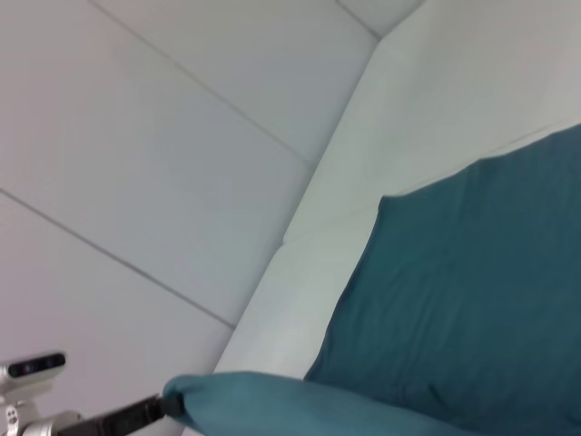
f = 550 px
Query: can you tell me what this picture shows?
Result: a tilted close view of teal fabric lying on a white surface, with pale panels to the left and a bit of black and silver hardware at the bottom left touching the cloth.
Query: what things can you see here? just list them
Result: teal fabric, white surface, pale panels with dark seams, part of a gripper
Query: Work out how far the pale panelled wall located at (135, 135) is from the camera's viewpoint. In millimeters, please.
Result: 1029 millimetres
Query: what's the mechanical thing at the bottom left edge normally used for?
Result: it looks like part of a robot gripper, which is used for grabbing and holding things.
